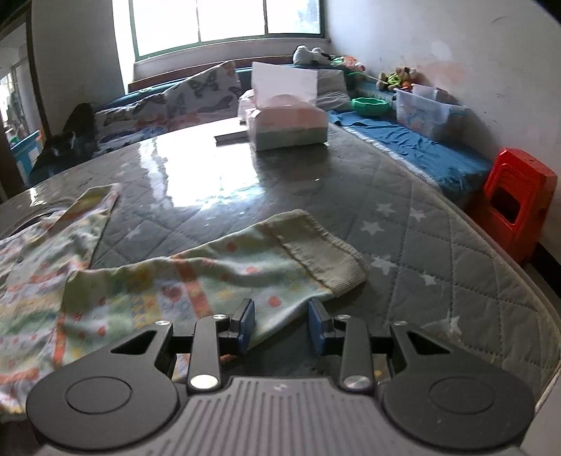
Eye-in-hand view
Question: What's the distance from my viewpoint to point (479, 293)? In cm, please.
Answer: 16.9 cm

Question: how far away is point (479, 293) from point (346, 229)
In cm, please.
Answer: 13.7 cm

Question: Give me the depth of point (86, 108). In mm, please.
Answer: 1332 mm

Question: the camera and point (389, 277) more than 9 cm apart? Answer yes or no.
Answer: yes

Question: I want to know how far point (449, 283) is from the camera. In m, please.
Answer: 0.181 m

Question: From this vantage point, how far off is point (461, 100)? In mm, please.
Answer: 1153 mm

